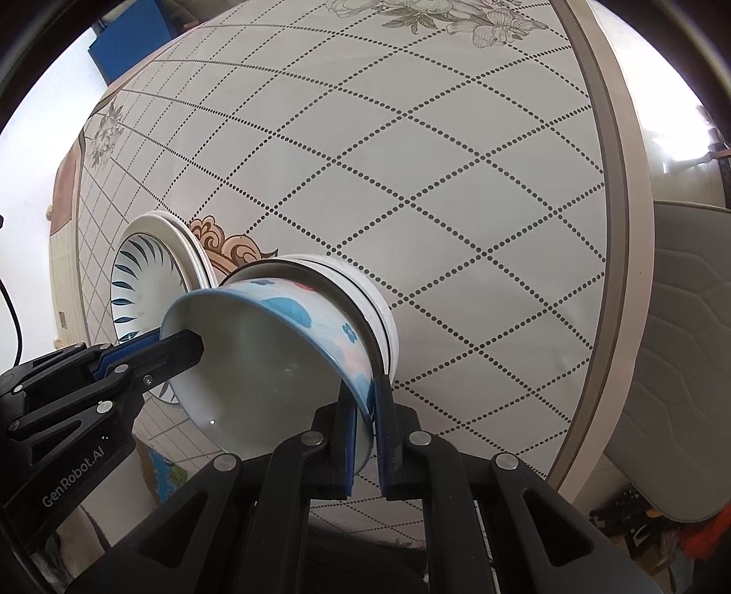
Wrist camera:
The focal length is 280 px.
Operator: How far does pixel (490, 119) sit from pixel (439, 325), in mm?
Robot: The distance is about 156 millimetres.
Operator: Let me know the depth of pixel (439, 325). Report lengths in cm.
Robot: Maybe 19.6 centimetres.
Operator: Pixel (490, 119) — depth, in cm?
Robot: Depth: 15.0 centimetres.
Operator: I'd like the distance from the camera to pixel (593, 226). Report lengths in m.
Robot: The depth is 0.147 metres.
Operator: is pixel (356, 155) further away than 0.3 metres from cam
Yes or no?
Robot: no
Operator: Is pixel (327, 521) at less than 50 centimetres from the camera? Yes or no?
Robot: yes
